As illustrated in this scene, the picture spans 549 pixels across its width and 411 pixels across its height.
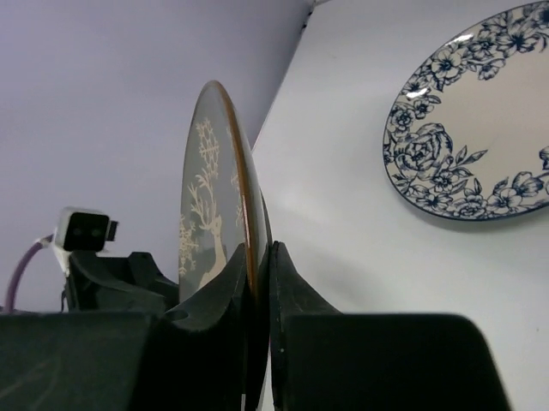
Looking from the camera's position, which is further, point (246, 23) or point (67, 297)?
point (246, 23)

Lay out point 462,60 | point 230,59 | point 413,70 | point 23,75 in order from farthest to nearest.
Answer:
point 230,59, point 23,75, point 413,70, point 462,60

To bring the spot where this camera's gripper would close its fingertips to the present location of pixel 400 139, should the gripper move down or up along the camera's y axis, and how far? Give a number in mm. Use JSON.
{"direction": "up", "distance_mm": 96}

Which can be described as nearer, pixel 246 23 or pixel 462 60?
pixel 462 60

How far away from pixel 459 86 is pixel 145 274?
1.229 ft

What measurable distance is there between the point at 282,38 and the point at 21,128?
509mm

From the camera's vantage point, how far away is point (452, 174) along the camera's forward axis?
1.072 ft

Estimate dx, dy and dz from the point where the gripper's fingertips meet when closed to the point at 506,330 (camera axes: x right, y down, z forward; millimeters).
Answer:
(183, 76, 110)

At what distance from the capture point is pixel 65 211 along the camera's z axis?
343mm

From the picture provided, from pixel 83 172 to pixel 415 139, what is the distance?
1.698 feet

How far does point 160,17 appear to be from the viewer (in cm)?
58.0

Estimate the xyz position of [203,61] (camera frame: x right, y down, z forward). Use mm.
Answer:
(-136, -277, 635)

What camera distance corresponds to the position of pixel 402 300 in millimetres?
332

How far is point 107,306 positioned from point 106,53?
451 mm

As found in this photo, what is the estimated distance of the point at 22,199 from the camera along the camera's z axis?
1.740 feet

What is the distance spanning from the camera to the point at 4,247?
0.531 m

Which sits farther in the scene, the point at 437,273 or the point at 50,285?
the point at 50,285

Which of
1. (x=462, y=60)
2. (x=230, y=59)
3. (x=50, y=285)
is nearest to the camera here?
(x=462, y=60)

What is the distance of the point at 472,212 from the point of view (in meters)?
0.291

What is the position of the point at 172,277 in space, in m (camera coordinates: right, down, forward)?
(-0.212, 0.143, 0.694)

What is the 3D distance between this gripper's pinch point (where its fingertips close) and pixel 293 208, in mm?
361

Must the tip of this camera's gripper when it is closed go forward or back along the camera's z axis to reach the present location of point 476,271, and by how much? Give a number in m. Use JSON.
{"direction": "forward", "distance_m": 0.141}

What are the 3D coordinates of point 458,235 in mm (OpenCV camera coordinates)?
(168, 26, 311)

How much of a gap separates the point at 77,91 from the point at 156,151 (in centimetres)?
15.5

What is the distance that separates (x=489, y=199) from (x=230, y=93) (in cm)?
52.3

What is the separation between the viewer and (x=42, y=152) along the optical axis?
0.531 metres

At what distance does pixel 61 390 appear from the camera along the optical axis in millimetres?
29
